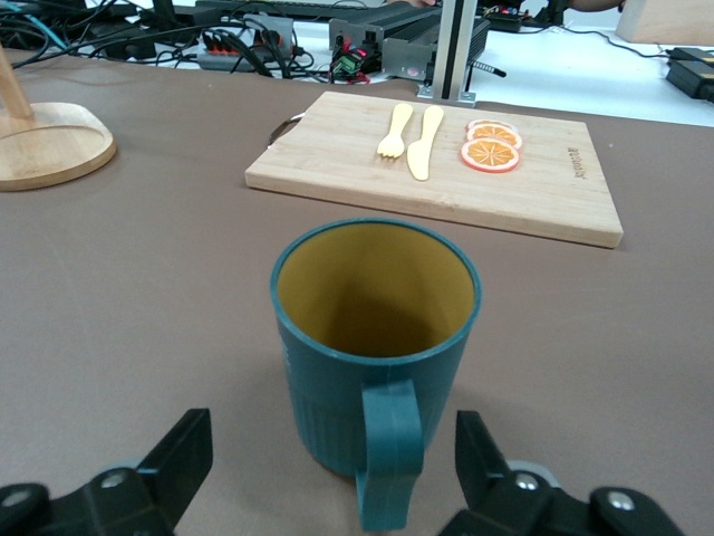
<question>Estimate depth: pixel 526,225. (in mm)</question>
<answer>about 359 mm</answer>
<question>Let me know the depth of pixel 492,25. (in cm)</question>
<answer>about 100.2 cm</answer>
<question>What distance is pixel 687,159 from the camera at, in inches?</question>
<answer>about 19.0 in</answer>
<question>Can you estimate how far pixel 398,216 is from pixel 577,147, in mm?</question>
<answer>about 229 mm</answer>
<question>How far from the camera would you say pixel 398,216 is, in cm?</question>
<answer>about 38.0 cm</answer>
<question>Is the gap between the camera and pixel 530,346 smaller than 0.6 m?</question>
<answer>yes</answer>
